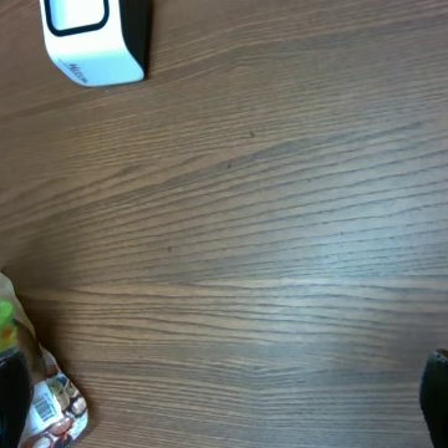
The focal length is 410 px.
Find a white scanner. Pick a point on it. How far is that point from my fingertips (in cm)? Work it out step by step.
Where the fingertips would meet: at (223, 370), depth ≈ 9.5 cm
White scanner: at (96, 30), depth ≈ 37.0 cm
Forward = object depth - fingertip depth = 37.0 - 9.5 = 27.5 cm
Right of the fingertips ≈ -11.7 cm
Down from the fingertips ≈ -21.1 cm
Straight-line distance = sqrt(forward^2 + right^2 + down^2) = sqrt(27.5^2 + (-11.7)^2 + (-21.1)^2) = 36.6 cm
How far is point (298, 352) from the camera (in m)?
0.332
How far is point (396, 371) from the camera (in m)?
0.305
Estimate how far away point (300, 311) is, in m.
0.336
